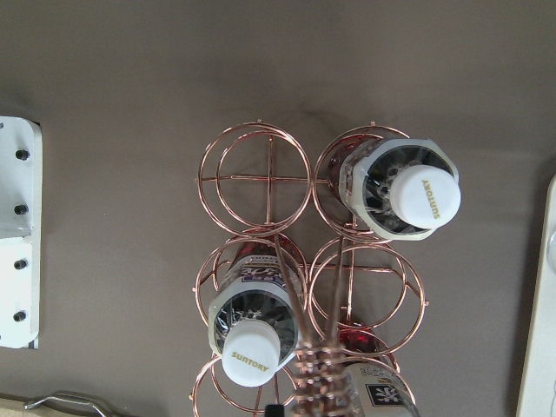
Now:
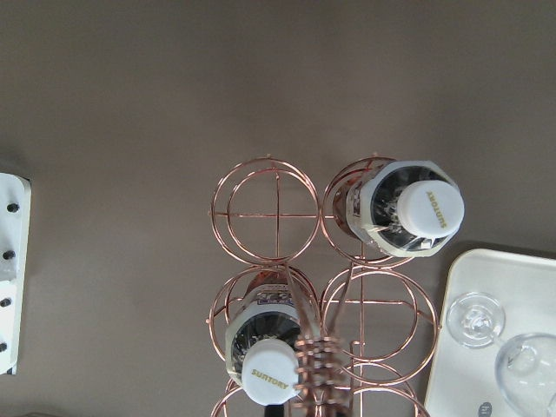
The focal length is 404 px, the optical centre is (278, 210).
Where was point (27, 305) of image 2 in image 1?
[46, 268]
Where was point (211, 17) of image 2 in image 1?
out of view
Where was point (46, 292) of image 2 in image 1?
[65, 252]
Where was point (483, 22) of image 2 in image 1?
out of view
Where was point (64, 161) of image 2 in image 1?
[76, 98]
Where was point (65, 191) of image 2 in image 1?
[79, 134]
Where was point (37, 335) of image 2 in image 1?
[58, 302]
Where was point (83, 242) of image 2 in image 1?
[103, 192]
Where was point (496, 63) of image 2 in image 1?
out of view
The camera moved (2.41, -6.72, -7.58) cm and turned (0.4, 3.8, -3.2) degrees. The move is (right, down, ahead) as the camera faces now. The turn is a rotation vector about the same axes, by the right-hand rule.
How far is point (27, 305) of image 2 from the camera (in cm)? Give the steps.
Match in image 1: (46, 268)
Lens distortion: small
With the camera's turn undone = (46, 268) rotated by (-0.4, -3.8, 3.2) degrees = (6, 259)
Parallax in y = 259 - 305 = -46 px
Pixels from centre = 259 - 210 = 49 px
Depth = (focal length * move down - pixels from centre * move ahead) / parallax = (404 * (-6.72) - 49 * (-7.58)) / (-46) = (-2714.88 - (-371.42)) / (-46) = -2343.46 / (-46) = 50.9 cm
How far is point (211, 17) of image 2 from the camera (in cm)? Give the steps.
Match in image 1: out of view, so can't triangulate
Depth by eye: about 45.7 cm
